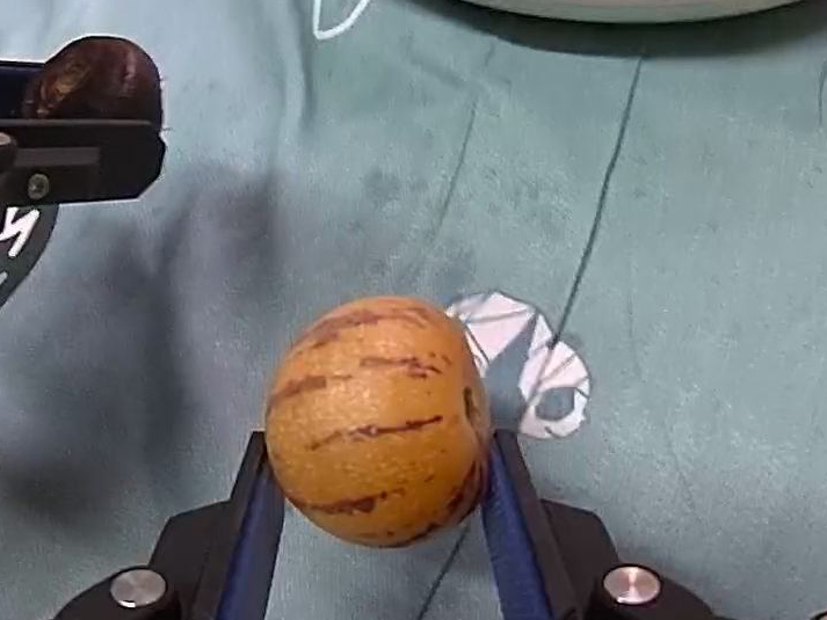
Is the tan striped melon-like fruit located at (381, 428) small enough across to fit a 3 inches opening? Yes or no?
yes

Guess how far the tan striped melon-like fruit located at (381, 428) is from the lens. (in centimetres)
10 centimetres

